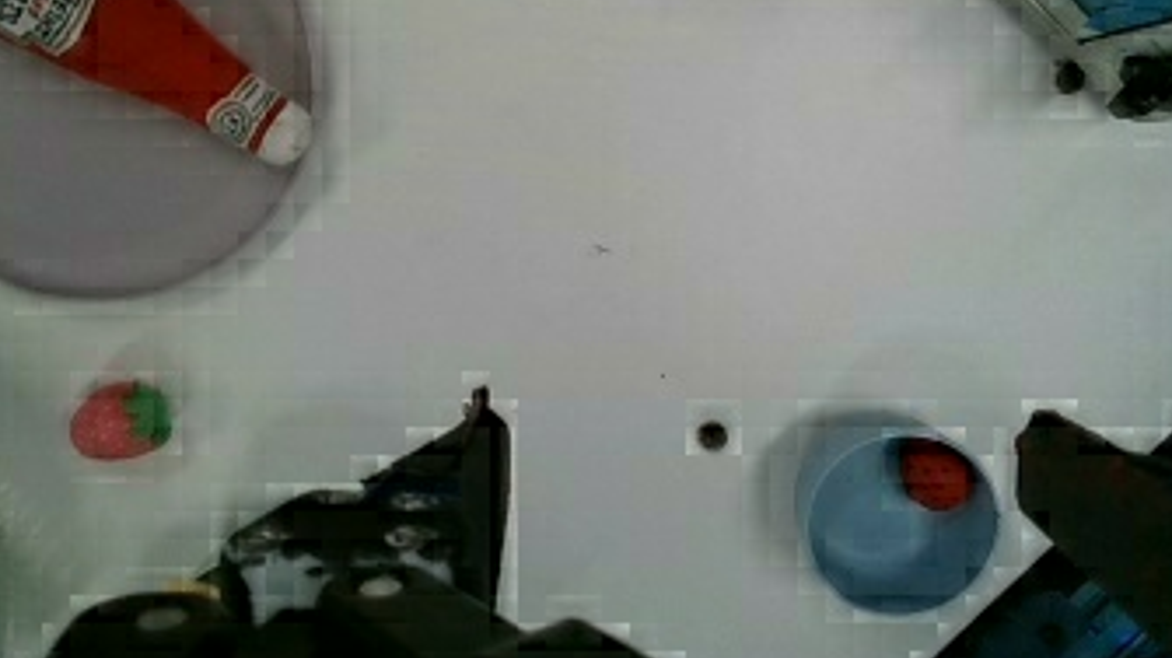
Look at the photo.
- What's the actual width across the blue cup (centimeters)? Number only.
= 10.2
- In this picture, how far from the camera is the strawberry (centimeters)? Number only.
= 55.0
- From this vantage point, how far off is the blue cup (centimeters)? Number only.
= 58.5
